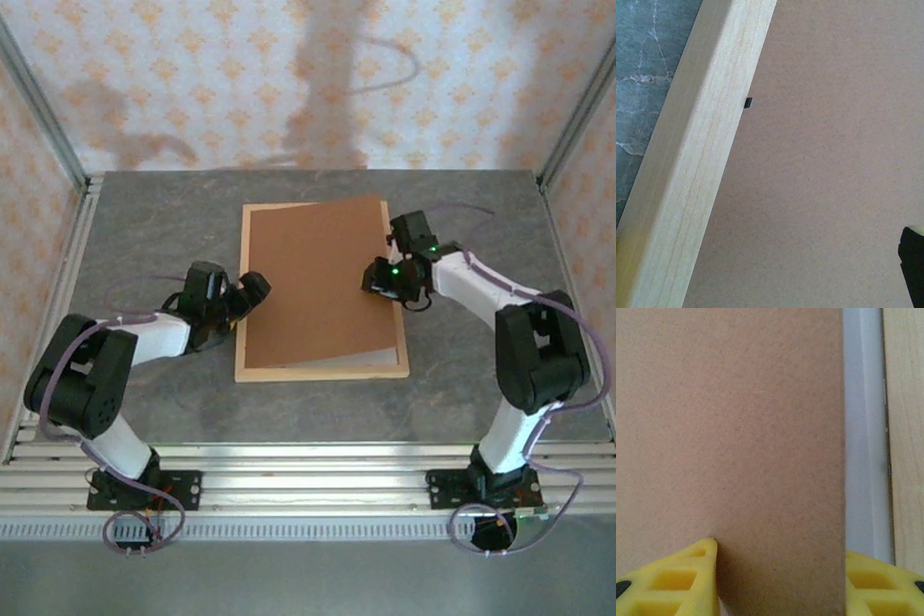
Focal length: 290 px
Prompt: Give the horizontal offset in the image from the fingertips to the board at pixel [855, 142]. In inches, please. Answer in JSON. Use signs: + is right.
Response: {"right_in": 2.5}

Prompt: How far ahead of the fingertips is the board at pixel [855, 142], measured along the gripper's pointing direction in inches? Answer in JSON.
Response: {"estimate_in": 4.1}

